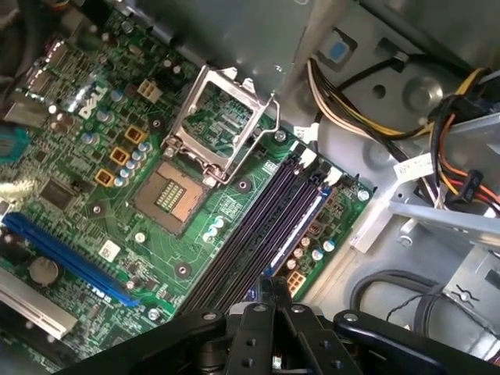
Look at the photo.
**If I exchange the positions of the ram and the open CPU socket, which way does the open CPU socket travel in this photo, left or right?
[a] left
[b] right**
b

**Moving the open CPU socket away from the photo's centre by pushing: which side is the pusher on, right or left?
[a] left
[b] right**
b

